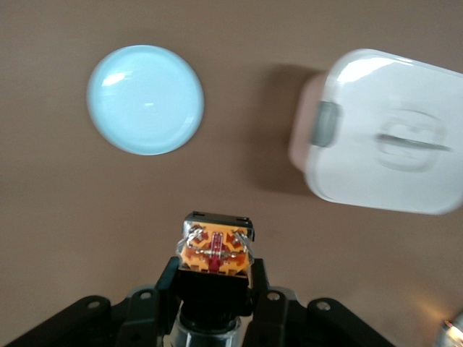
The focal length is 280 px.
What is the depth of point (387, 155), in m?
0.452
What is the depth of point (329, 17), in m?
0.524
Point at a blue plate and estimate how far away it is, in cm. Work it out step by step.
Pixel: (145, 99)
Endpoints: (87, 100), (203, 100)
Apparent span = 203 - 87 = 116 px
Actual span: about 19.4 cm
Depth = focal length * actual span / apparent span = 280 * 19.4 / 116 = 46.8 cm
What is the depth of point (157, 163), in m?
0.534
